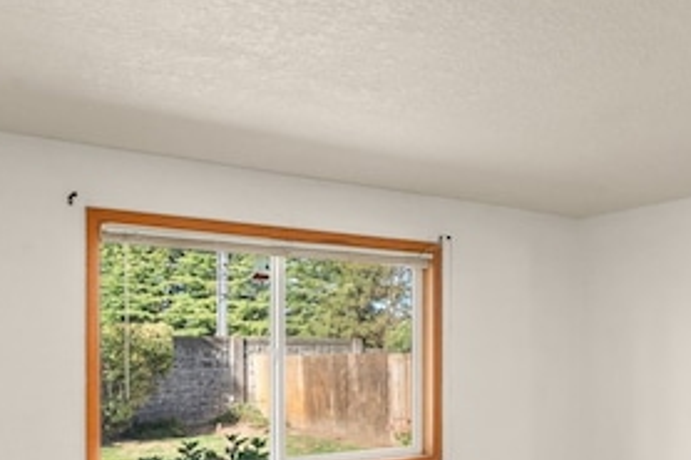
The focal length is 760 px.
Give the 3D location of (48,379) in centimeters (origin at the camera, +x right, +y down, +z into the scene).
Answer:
(-126, 66, 339)

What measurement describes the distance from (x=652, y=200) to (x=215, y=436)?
2.87m

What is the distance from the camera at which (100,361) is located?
11.8ft

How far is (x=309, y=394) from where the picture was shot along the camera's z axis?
4.14 metres

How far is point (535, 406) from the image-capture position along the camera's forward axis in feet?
15.6

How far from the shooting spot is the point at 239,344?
4017 mm

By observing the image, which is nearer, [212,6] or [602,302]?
[212,6]

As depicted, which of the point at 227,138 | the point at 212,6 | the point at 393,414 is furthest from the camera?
the point at 393,414

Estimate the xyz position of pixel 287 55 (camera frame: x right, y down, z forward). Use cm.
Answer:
(-17, -53, 251)

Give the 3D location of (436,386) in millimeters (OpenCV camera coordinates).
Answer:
(546, 937, 4388)

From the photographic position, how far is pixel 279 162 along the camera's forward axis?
3843 millimetres

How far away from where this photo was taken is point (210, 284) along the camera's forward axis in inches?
156

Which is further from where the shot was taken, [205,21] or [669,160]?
[669,160]

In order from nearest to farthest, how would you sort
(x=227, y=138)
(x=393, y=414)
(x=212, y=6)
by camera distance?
(x=212, y=6) < (x=227, y=138) < (x=393, y=414)

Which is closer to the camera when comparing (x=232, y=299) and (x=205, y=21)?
(x=205, y=21)

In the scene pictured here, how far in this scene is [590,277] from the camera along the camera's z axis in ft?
16.4

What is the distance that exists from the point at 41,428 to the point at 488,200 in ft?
8.94

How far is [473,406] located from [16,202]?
8.79ft

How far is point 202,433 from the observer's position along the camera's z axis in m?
3.85

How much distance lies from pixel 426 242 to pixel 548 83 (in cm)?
194

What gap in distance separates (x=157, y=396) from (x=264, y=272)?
831 millimetres

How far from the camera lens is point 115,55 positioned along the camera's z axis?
2562mm

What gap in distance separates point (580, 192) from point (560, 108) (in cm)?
153
